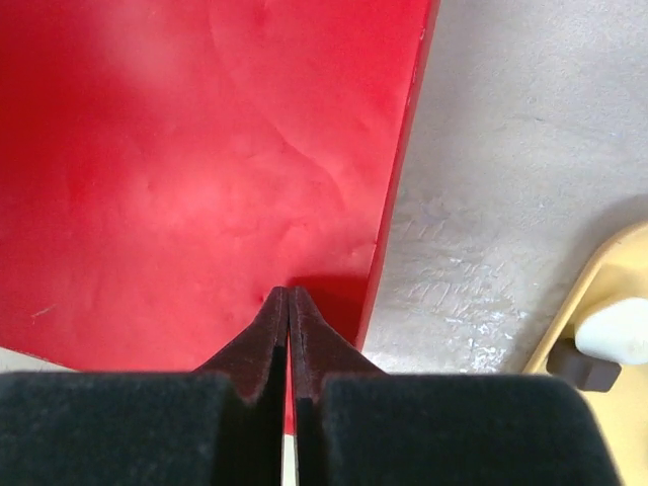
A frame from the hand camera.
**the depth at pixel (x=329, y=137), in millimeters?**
around 139 millimeters

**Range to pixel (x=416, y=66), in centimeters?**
around 13.2 centimeters

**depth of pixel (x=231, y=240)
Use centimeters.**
around 15.0 centimeters

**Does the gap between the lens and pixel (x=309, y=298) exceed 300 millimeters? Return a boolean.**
false

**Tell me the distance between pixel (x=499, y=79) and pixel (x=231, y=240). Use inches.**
around 5.4 inches

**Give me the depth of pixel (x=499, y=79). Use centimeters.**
around 19.6 centimeters

